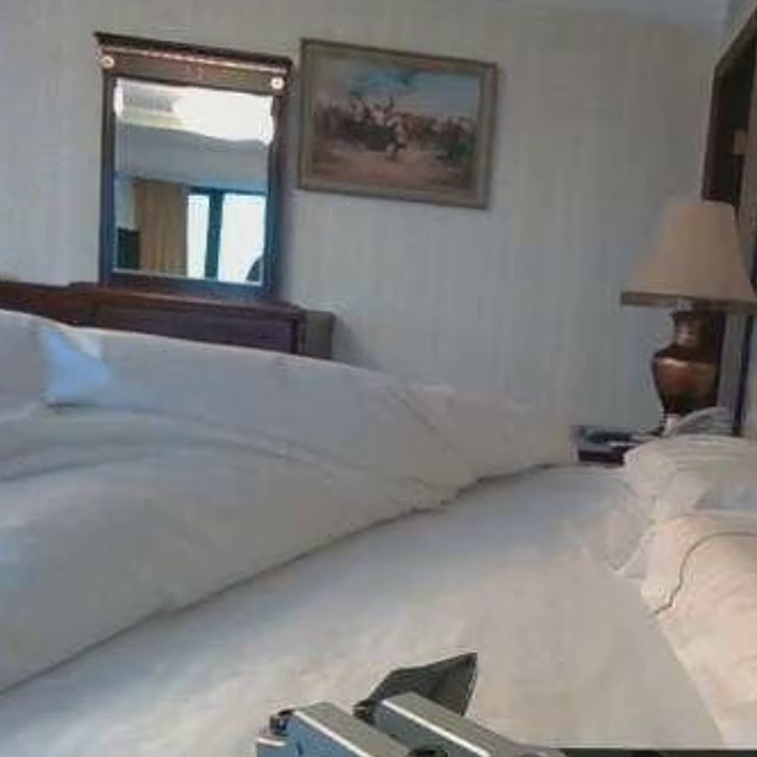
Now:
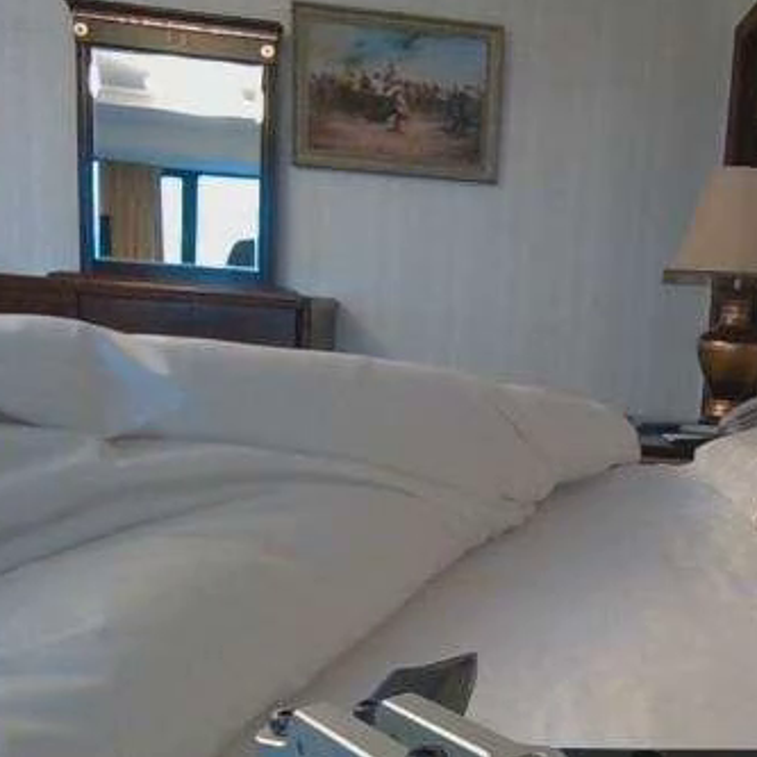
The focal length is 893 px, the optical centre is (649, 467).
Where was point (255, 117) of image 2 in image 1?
[266, 143]
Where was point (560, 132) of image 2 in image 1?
[547, 163]
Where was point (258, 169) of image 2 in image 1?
[266, 191]
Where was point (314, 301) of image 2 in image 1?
[311, 314]
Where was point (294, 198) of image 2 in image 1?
[298, 219]
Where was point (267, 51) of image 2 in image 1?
[276, 83]
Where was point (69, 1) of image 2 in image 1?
[98, 36]
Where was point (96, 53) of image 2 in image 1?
[121, 83]
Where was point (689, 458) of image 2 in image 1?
[621, 462]
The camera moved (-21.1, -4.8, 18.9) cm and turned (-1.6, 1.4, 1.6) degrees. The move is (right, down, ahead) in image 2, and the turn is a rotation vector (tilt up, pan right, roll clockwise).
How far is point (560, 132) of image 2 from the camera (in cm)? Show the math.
Match in image 1: (547, 163)
Lens distortion: small
Without the rotation = (547, 163) rotated by (1.6, -1.4, -1.6) degrees = (515, 137)
Shift in x = 515 − 560 = -45 px
Pixels from centre = 515 − 649 = -134 px
Depth = (focal length × move right − pixels from centre × move ahead) / shift = (893 × (-21.1) − (-134) × 18.9) / (-45) = (-18842.3 − (-2532.6)) / (-45) = -16309.7 / (-45) = 362.4 cm
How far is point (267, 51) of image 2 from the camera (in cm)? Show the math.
Match in image 1: (276, 83)
Lens distortion: small
Without the rotation = (276, 83) rotated by (1.6, -1.4, -1.6) degrees = (234, 60)
Shift in x = 234 − 267 = -33 px
Pixels from centre = 234 − 649 = -415 px
Depth = (focal length × move right − pixels from centre × move ahead) / shift = (893 × (-21.1) − (-415) × 18.9) / (-33) = (-18842.3 − (-7843.5)) / (-33) = -10998.8 / (-33) = 333.3 cm
